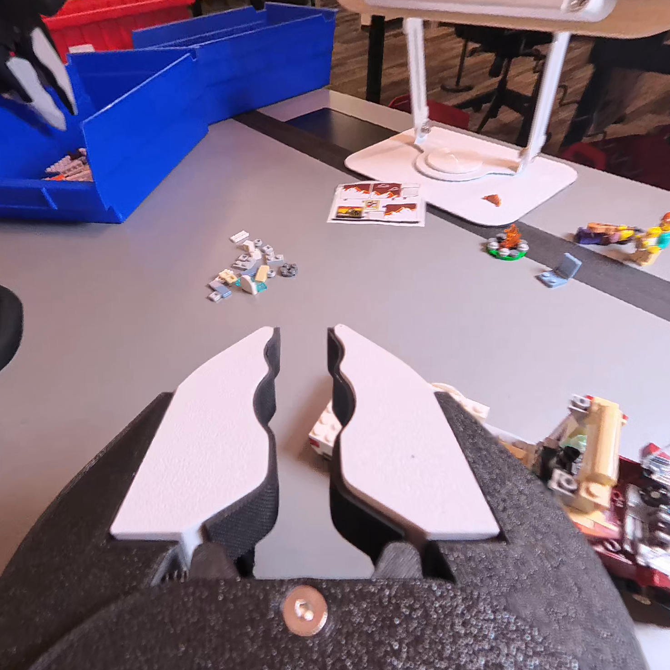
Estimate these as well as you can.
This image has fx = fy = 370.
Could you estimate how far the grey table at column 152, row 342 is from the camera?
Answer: I'd say 279 millimeters.
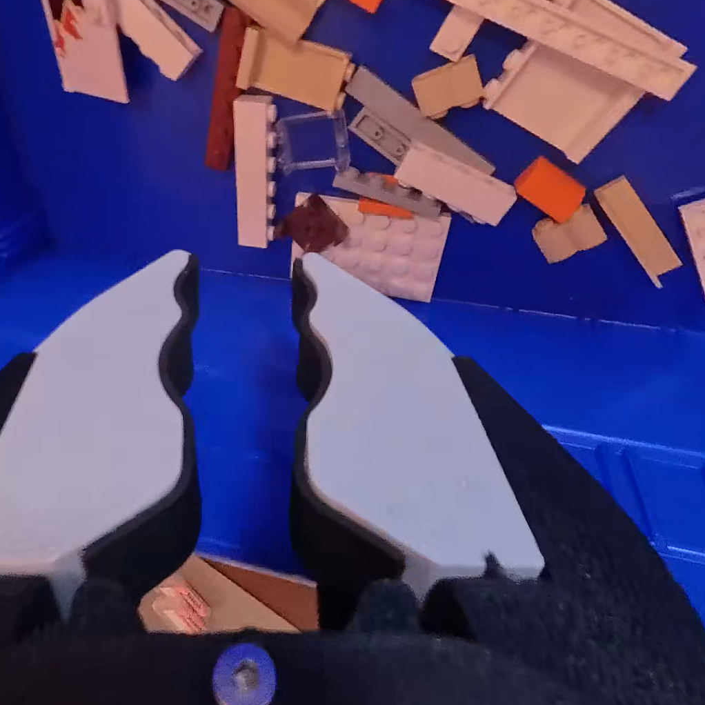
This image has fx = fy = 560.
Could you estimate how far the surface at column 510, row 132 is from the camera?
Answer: I'd say 159 millimeters.
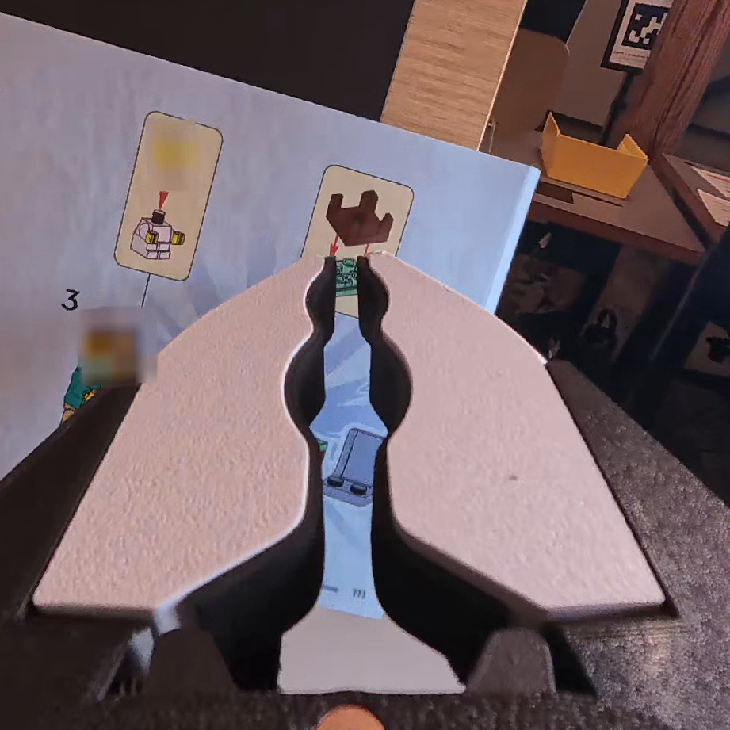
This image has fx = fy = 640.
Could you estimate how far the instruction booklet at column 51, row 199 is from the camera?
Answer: I'd say 147 millimeters.
